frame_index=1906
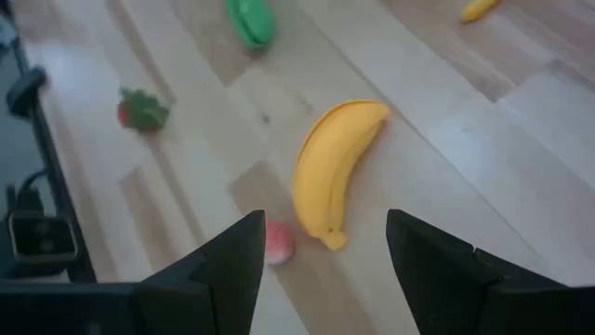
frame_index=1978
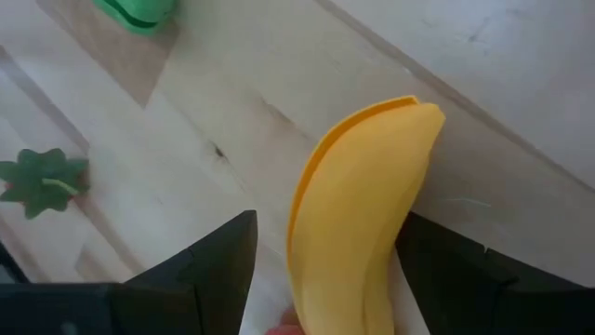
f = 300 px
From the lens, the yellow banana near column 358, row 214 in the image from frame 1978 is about 8.8 centimeters away.
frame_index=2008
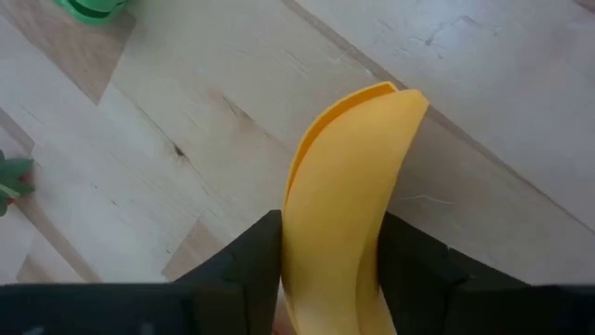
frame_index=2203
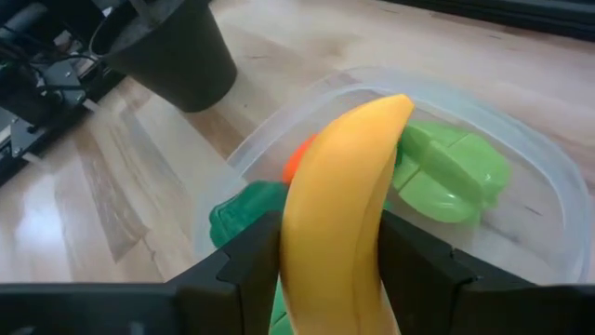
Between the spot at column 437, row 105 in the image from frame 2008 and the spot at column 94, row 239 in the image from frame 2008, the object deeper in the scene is the spot at column 94, row 239 in the image from frame 2008.
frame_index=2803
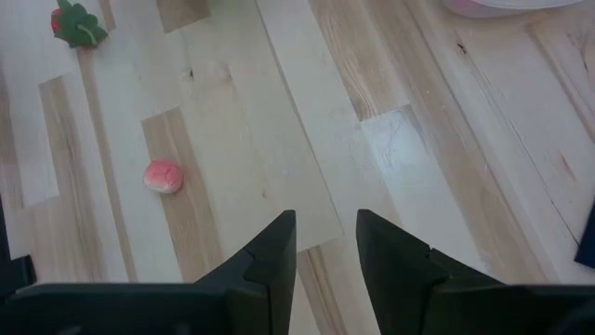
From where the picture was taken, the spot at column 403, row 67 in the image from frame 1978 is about 9.9 centimeters away.
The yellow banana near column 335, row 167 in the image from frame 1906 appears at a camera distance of 17.9 centimeters.
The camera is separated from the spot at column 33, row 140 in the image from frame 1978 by 19.7 centimeters.
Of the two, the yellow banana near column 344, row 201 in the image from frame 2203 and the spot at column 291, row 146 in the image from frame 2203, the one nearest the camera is the yellow banana near column 344, row 201 in the image from frame 2203.
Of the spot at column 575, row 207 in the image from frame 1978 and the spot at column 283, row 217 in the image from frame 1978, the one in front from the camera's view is the spot at column 575, row 207 in the image from frame 1978.
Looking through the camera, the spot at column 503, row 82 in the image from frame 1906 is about 18.6 centimeters away.
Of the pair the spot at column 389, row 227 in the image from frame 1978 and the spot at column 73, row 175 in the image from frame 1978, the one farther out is the spot at column 73, row 175 in the image from frame 1978.
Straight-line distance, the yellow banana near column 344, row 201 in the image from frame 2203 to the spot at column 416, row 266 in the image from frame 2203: 2.5 centimeters.
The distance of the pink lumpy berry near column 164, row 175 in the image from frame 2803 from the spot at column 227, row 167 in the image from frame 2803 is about 4.9 centimeters.
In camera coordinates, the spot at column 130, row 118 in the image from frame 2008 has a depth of 13.7 centimeters.
